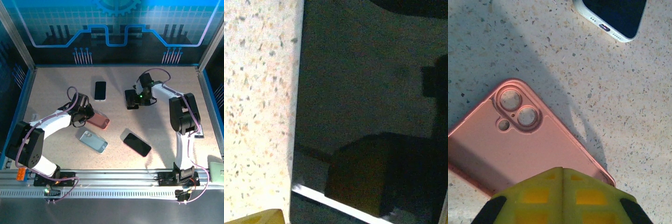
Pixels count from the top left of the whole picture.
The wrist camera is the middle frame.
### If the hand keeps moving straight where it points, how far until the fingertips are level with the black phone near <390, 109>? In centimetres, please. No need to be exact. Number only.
2

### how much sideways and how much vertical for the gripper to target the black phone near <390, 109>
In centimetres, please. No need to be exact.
1 to the right, 4 up

